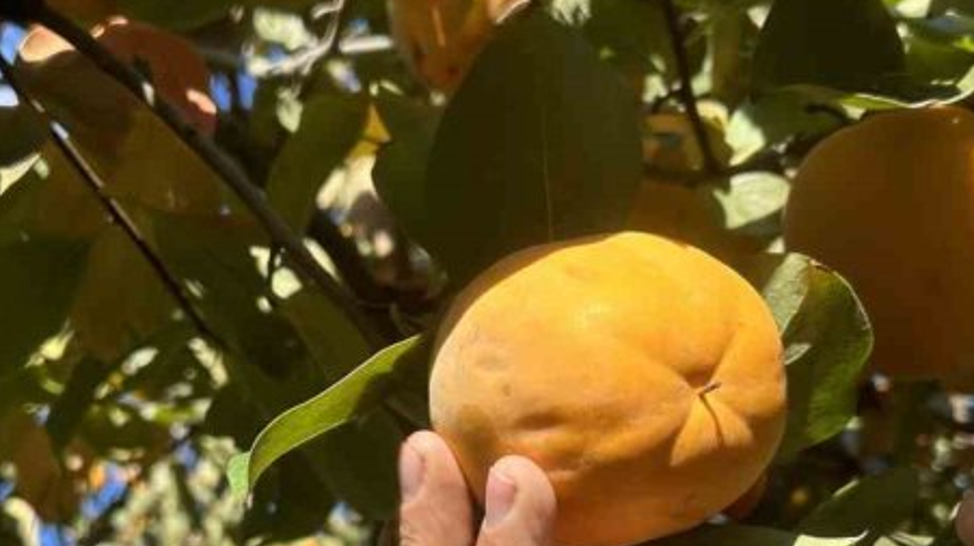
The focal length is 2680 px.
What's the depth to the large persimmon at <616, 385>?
About 611 millimeters

